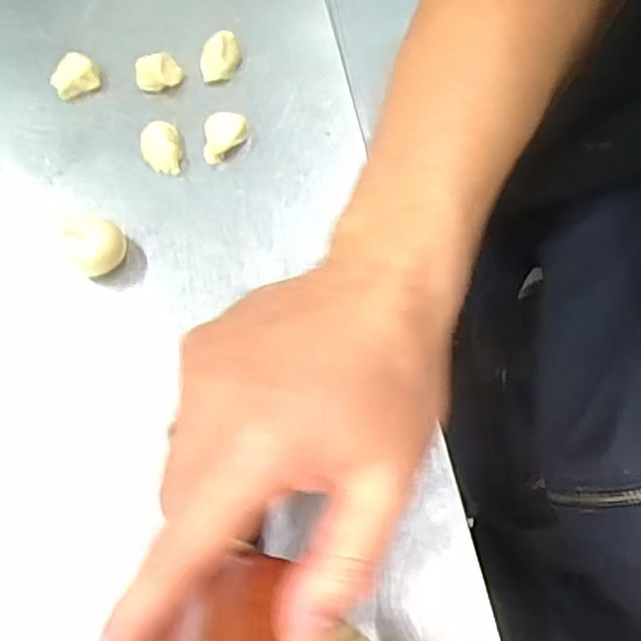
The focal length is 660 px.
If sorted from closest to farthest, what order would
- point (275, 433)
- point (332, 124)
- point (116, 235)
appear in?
point (275, 433)
point (116, 235)
point (332, 124)

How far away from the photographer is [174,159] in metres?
0.387

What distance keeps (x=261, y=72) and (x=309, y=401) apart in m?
0.272

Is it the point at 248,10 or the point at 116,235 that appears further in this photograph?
the point at 248,10

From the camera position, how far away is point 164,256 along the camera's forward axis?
38.8 cm

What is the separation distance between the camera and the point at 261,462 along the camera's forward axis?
0.203 metres

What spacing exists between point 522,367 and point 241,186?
0.207 m

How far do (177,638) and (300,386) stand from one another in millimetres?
90

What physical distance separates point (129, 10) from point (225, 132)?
0.112 meters

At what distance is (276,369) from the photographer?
8.53 inches

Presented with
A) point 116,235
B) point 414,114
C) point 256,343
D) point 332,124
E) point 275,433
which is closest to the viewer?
point 275,433

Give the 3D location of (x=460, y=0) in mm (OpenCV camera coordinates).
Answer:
(60, -136, 282)

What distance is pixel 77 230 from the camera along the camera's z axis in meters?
0.358

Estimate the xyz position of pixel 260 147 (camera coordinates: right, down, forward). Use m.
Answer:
(-0.036, -0.104, 0.398)

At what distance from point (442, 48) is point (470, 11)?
0.062ft

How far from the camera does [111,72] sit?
1.357 ft

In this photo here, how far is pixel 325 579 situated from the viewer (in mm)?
215

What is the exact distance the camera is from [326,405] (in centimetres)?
20.9

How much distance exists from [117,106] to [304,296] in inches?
9.34

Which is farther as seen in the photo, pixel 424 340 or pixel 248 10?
pixel 248 10

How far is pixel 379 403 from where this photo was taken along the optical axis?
0.704 ft

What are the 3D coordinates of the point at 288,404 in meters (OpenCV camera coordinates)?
(-0.010, 0.027, 0.208)

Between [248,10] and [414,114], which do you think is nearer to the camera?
[414,114]
